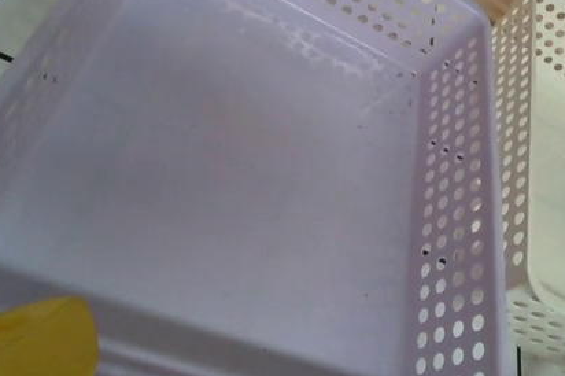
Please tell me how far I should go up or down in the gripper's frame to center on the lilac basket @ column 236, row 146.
down 8.9 cm
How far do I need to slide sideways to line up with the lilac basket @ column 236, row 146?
left 7.6 cm
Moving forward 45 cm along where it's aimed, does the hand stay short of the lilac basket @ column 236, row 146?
no
